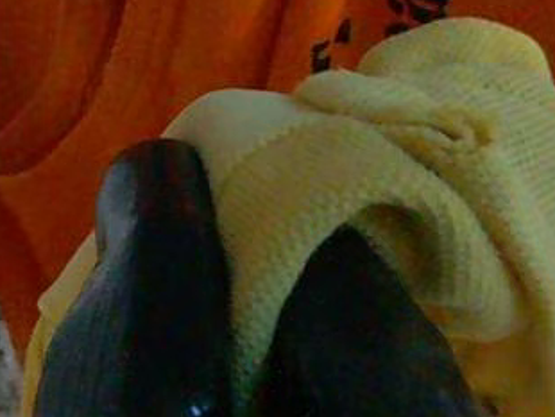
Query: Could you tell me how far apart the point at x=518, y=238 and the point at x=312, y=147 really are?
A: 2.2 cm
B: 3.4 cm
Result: A: 2.2 cm
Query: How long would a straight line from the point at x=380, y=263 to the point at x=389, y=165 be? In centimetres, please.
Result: 0.9 cm
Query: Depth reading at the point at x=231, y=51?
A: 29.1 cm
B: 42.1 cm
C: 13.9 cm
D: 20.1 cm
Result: D: 20.1 cm
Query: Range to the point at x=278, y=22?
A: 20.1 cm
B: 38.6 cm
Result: A: 20.1 cm
